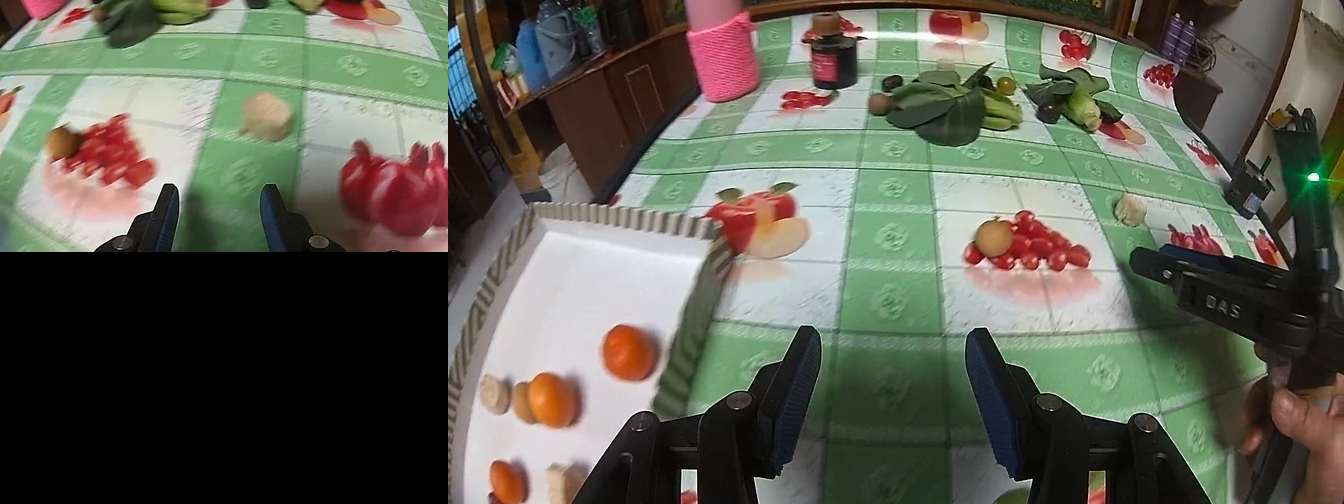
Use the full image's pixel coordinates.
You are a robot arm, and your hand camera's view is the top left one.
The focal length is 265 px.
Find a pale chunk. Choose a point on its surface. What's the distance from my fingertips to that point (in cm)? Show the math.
Where the fingertips would meet: at (217, 199), depth ≈ 12.9 cm
Pale chunk: at (266, 117), depth ≈ 14.4 cm
Forward = object depth - fingertip depth = 14.4 - 12.9 = 1.5 cm
Right of the fingertips ≈ 2.7 cm
Down from the fingertips ≈ -4.1 cm
Distance = √(forward² + right² + down²) = √(1.5² + 2.7² + (-4.1)²) = 5.1 cm
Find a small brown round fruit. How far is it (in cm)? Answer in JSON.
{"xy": [63, 142], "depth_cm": 16.2}
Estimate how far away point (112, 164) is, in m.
0.164
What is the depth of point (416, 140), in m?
0.136
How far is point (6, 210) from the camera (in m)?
0.155
